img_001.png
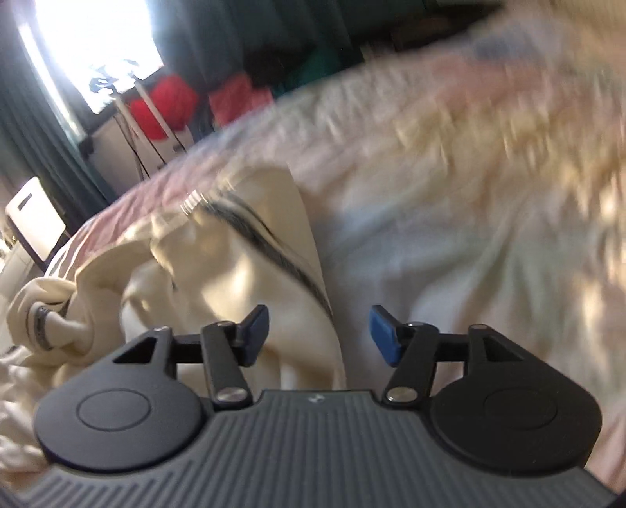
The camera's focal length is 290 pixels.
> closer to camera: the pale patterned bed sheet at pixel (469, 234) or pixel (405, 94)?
the pale patterned bed sheet at pixel (469, 234)
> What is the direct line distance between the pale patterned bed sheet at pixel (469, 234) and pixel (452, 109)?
approximately 281 mm
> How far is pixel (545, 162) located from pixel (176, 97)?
approximately 1317 mm
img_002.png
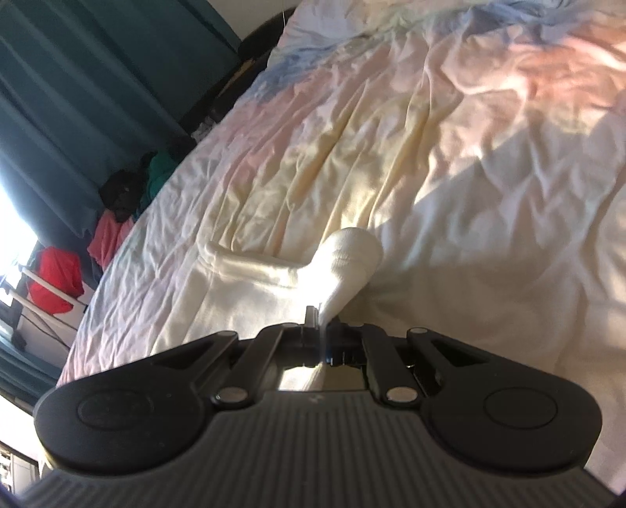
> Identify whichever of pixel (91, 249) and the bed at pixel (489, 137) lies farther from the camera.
pixel (91, 249)
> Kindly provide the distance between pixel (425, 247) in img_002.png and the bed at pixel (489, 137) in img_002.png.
approximately 112 mm
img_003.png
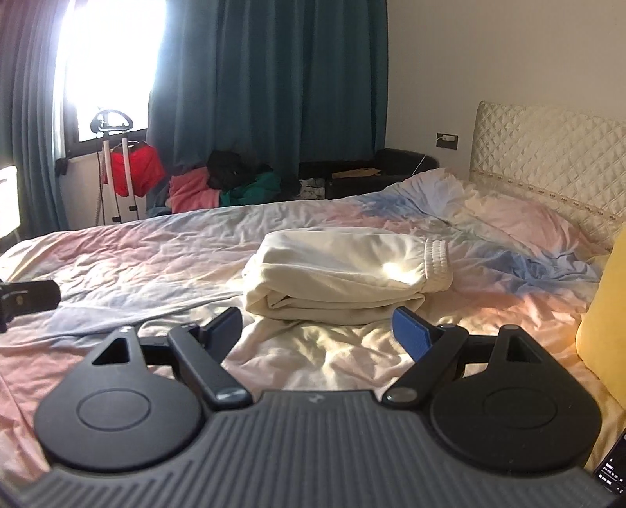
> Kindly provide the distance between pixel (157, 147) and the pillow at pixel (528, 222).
approximately 1769 mm
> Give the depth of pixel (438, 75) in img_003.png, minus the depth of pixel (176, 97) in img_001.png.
199 mm
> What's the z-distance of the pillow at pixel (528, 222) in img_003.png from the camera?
approximately 636 mm
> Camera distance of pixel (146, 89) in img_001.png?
approximately 997 mm
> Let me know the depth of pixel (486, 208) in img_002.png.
approximately 168 mm
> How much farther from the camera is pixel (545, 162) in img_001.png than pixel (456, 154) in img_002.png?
64 mm
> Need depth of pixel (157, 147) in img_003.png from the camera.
approximately 1428 mm
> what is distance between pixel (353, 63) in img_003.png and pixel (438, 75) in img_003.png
approximately 551 mm
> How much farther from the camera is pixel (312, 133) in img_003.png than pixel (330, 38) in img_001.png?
489 mm
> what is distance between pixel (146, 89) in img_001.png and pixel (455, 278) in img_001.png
approximately 1391 mm
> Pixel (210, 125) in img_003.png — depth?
approximately 1475 mm
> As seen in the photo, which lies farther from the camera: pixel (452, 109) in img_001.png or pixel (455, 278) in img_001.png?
pixel (452, 109) in img_001.png
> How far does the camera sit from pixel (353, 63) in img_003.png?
approximately 1529 mm
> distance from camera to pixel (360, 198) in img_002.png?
approximately 239 mm
